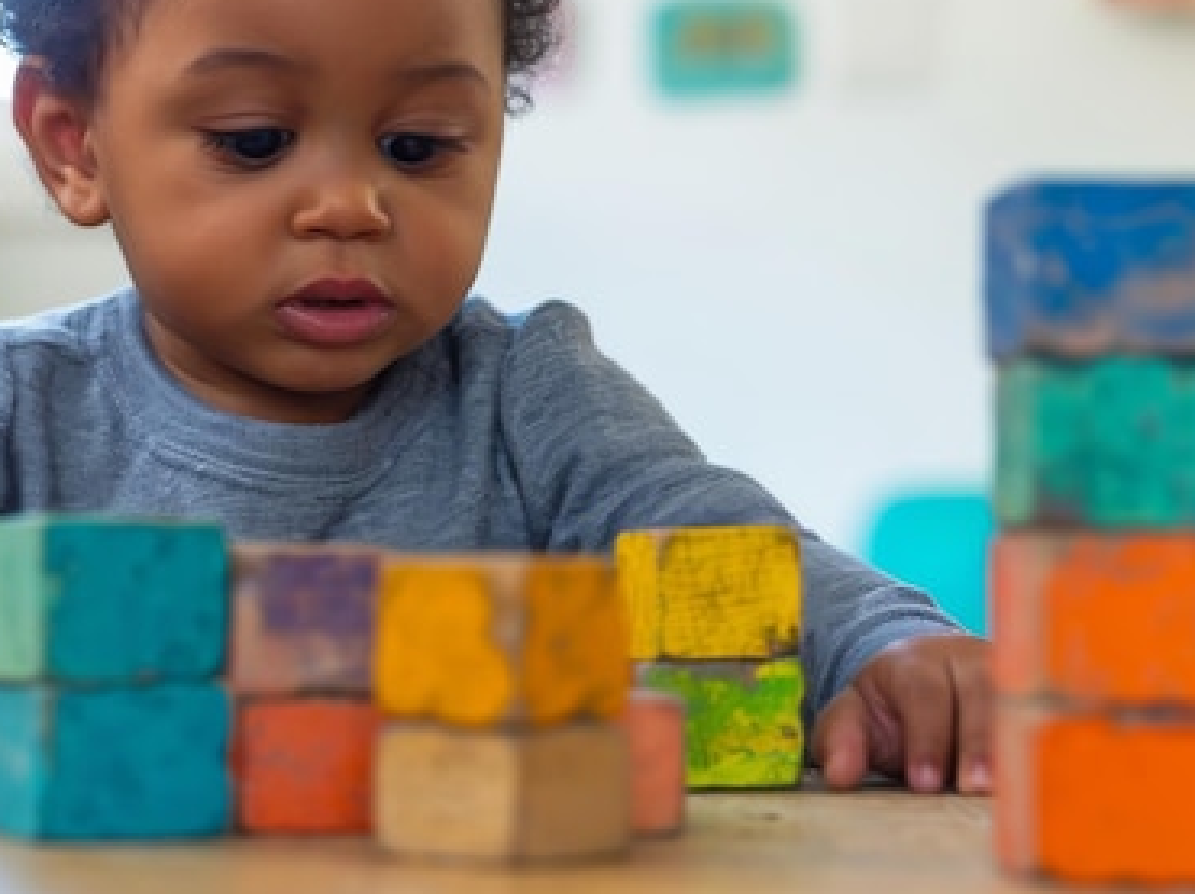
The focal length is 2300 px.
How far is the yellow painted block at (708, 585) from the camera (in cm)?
99.5
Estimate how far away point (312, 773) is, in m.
0.80
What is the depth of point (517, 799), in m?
0.74
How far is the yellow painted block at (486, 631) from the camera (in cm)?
74.2
